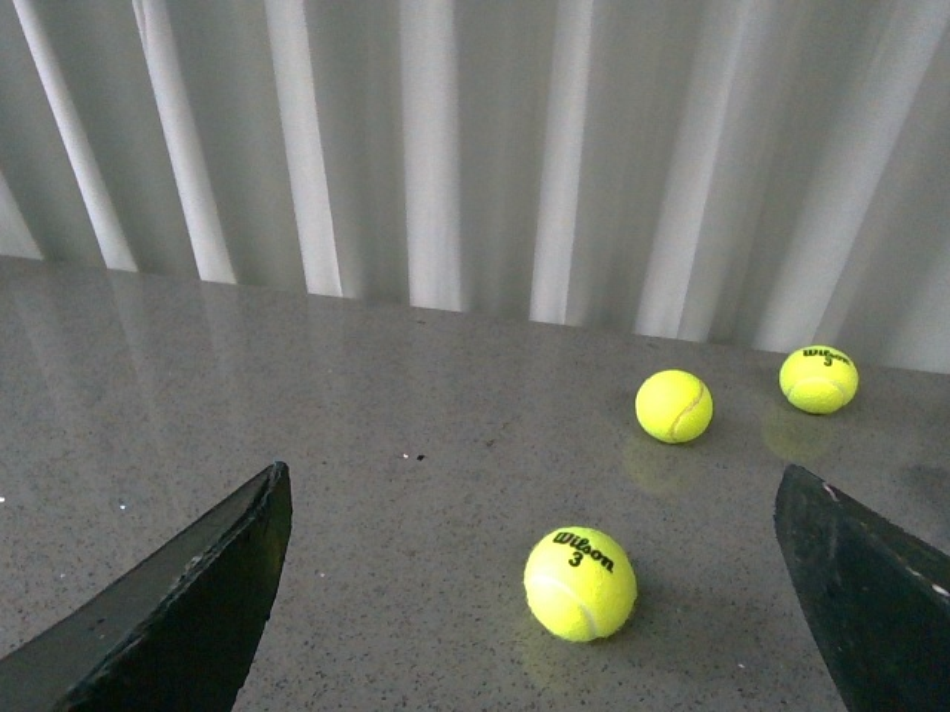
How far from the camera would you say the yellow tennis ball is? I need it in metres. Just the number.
0.343
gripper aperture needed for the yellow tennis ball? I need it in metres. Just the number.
0.068
